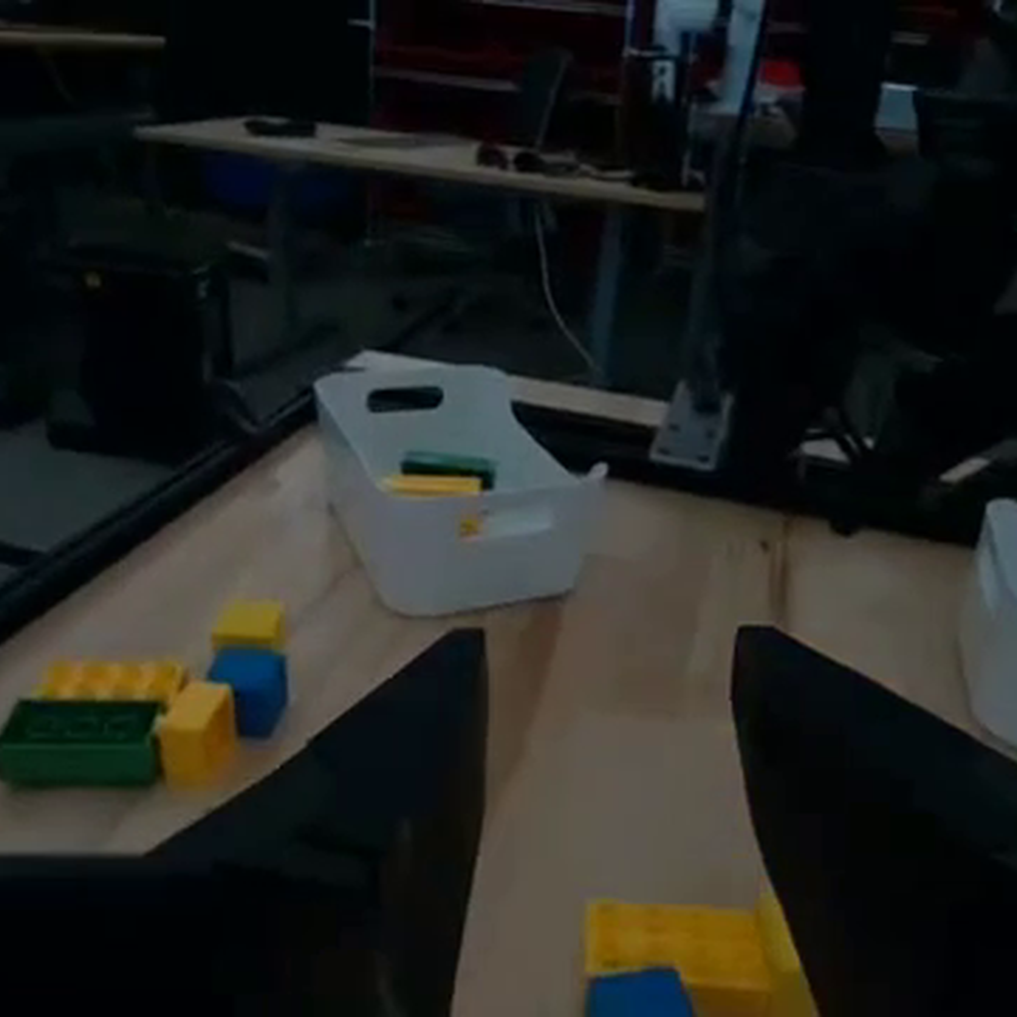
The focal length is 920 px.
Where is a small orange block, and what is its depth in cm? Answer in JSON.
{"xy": [199, 718], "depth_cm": 38.7}
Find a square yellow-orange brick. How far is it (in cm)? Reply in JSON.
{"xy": [702, 942], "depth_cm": 32.3}
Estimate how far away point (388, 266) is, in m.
3.963
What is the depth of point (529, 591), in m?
0.539
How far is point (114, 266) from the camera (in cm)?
230.5
